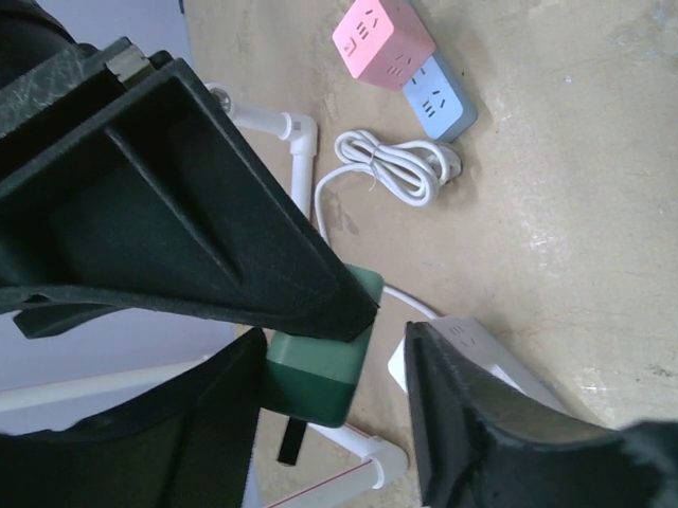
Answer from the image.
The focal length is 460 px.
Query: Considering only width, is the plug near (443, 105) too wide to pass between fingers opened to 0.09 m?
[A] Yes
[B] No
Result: B
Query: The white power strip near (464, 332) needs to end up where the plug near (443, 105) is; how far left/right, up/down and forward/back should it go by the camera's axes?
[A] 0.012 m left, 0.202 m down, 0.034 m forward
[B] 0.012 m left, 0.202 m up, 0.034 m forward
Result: B
